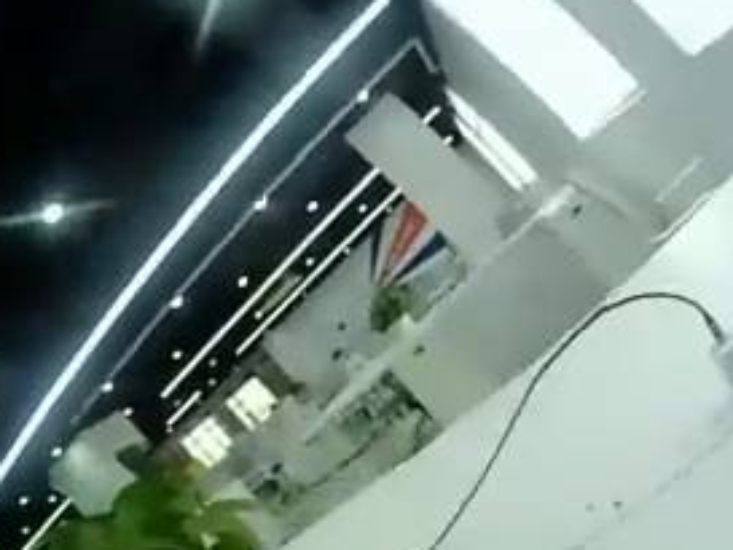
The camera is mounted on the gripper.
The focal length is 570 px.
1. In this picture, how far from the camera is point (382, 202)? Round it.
Somewhere near 216 inches.
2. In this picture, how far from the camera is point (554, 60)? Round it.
Somewhere near 122 inches.
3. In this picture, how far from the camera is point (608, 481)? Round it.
Somewhere near 19 inches.
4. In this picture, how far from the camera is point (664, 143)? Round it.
Somewhere near 99 inches.
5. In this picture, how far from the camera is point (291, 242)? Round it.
Somewhere near 213 inches.
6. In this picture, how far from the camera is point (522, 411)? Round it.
Somewhere near 33 inches.
